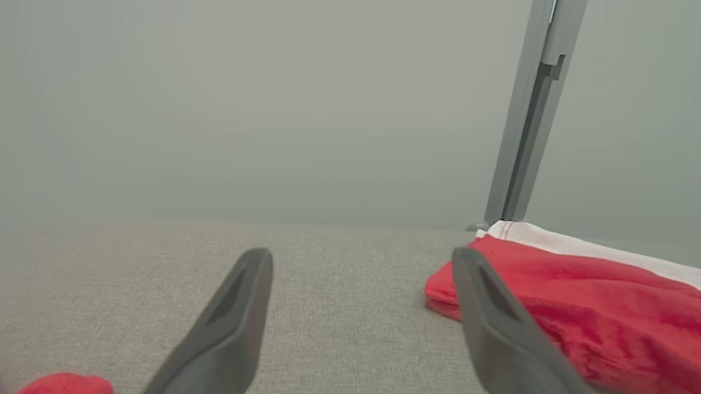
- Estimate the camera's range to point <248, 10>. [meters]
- 0.582 m.
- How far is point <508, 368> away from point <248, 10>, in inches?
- 23.3 in.
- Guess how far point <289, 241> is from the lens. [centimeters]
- 37.4 cm.
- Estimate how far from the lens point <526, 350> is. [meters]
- 0.073 m.
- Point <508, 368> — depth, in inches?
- 2.9 in.
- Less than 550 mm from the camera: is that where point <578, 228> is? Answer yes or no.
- No.
